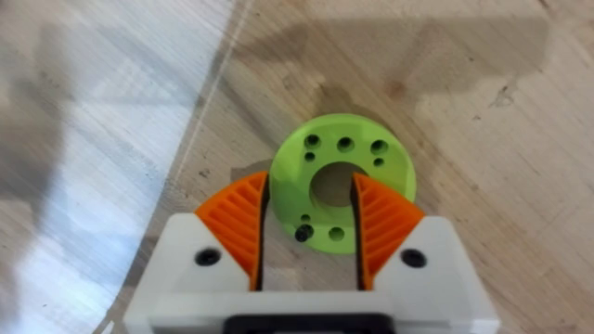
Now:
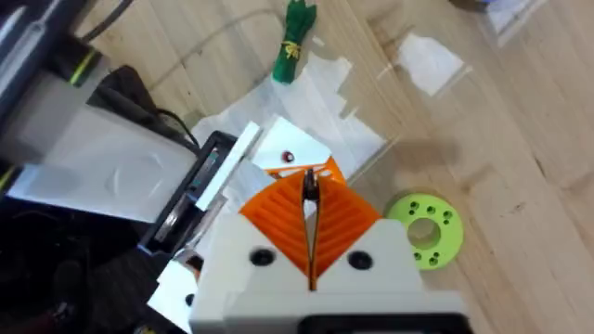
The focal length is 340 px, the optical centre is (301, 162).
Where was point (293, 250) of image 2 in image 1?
on the gripper
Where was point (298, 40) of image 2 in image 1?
out of view
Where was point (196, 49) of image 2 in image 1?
out of view
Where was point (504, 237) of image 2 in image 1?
[490, 152]
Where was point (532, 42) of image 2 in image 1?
out of view
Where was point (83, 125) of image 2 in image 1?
out of view
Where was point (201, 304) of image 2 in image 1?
on the gripper
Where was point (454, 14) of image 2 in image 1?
out of view
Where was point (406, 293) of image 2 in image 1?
on the gripper
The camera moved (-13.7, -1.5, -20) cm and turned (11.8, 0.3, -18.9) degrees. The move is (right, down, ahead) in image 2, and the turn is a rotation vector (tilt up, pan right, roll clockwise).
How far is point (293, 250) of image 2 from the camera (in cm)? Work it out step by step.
Match in image 1: it moves with the camera, so can't triangulate
Depth ≈ 12.0 cm
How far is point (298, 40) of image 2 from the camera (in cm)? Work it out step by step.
Match in image 1: out of view, so can't triangulate
Depth ≈ 41.0 cm
